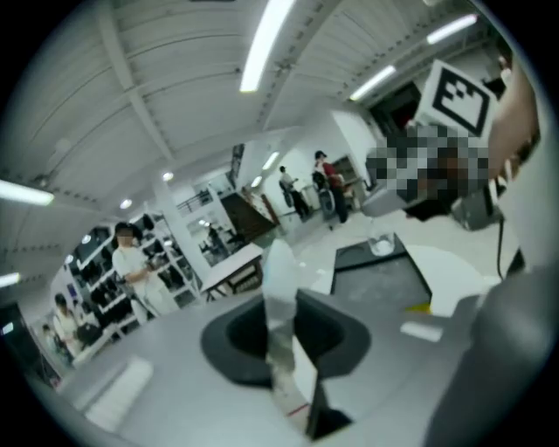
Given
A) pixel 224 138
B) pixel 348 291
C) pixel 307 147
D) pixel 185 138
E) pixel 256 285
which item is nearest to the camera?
pixel 348 291

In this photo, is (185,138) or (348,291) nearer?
(348,291)

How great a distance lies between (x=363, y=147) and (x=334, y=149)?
2.358ft

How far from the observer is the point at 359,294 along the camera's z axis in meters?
0.227

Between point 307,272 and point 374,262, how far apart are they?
1476 millimetres

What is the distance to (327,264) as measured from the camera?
1.577m

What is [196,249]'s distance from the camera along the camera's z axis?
6.645ft

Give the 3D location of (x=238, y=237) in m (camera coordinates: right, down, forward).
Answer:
(-1.122, 0.363, 3.448)

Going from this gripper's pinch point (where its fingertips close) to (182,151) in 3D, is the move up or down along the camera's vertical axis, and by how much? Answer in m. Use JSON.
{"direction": "up", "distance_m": 1.404}

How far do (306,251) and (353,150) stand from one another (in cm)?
233.5

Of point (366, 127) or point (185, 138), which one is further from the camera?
point (366, 127)

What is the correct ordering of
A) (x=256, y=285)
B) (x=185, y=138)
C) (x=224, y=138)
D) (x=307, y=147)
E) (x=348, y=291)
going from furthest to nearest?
(x=307, y=147) → (x=224, y=138) → (x=185, y=138) → (x=256, y=285) → (x=348, y=291)

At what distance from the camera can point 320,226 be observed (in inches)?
119.05

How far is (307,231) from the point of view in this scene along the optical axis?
298.7 centimetres

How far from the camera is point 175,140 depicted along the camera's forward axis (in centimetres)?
165.4

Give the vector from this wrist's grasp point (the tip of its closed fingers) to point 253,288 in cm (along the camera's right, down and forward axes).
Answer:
(-28.3, 61.8, 115.0)

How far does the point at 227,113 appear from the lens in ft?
5.788

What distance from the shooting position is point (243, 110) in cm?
188.4

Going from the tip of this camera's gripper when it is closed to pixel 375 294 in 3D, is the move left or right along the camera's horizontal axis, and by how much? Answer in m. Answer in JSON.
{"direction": "right", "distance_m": 0.177}

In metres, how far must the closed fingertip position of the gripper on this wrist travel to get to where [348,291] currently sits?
0.222

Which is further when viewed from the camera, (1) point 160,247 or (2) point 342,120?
(2) point 342,120

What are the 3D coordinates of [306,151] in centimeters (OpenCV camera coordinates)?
(72.0, -202.4, 336.0)

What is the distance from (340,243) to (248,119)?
2887 millimetres

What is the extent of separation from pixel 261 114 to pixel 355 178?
93.82 inches

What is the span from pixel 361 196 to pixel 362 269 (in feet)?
9.335

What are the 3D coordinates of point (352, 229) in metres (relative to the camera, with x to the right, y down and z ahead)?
(1.243, 0.095, 2.095)

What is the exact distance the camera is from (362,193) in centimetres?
257.4
